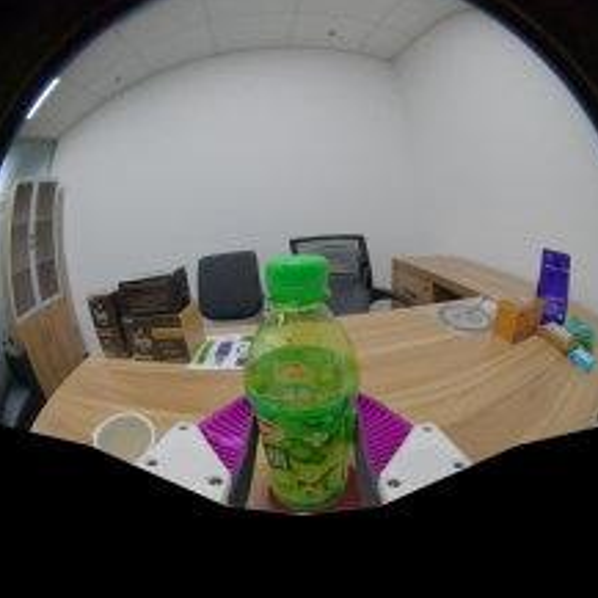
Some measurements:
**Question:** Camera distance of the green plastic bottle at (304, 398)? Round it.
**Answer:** 9 cm

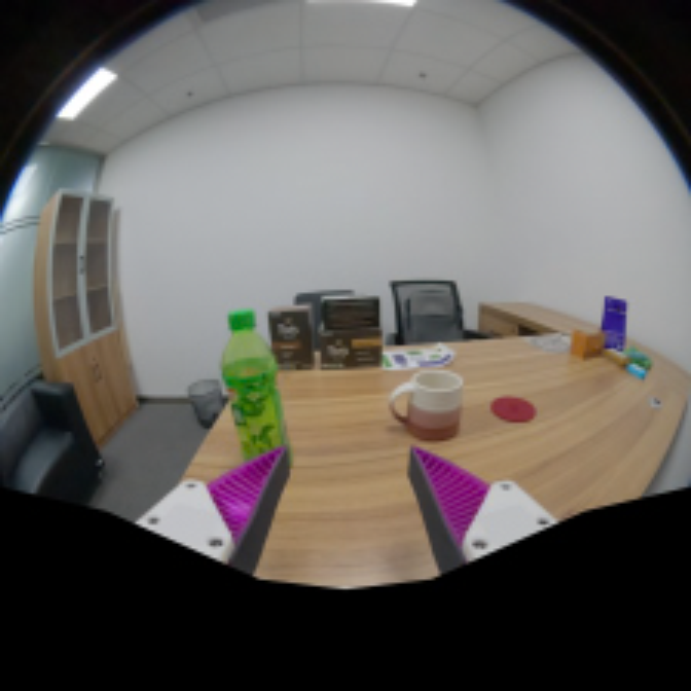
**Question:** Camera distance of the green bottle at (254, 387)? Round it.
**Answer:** 26 cm

